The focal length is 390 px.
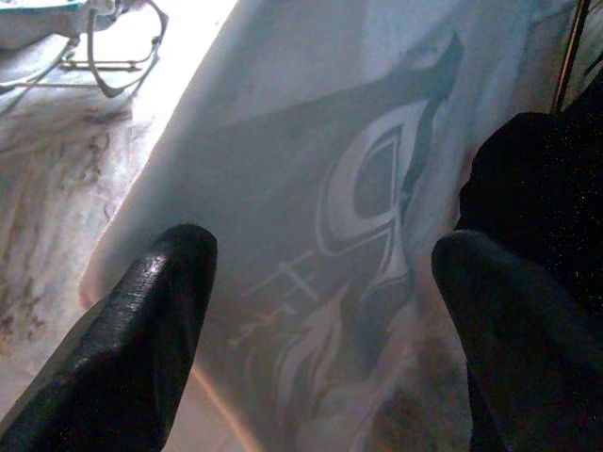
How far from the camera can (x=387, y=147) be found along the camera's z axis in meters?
0.184

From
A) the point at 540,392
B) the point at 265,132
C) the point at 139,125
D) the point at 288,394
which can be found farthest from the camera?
the point at 139,125

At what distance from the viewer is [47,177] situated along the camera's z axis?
1.060 m

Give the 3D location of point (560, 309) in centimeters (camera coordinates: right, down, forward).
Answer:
(4.1, 1.4, 6.1)

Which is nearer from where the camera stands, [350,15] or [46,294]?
[350,15]

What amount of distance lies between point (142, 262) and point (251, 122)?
57mm

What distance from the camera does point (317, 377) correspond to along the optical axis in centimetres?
22.1

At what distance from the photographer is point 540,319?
6.1cm

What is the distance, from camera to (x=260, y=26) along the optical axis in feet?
0.343

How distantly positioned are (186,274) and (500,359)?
6.3cm

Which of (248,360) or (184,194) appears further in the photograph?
(248,360)

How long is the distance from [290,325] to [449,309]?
0.296 feet

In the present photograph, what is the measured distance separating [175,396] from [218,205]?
0.183 ft

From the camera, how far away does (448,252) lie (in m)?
0.095

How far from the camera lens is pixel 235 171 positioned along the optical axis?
11.5 centimetres

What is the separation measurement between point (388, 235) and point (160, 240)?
158mm

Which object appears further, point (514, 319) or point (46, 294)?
point (46, 294)

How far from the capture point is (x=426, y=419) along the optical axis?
0.656 meters

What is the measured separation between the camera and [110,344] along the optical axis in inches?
2.19

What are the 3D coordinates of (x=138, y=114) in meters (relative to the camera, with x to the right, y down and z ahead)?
(-0.536, -0.354, 1.217)

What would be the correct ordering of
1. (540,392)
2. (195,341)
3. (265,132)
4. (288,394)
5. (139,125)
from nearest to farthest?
(540,392)
(195,341)
(265,132)
(288,394)
(139,125)

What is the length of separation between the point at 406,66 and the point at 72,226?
1.006 meters

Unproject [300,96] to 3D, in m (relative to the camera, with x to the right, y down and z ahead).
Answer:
(-0.002, -0.042, 0.126)
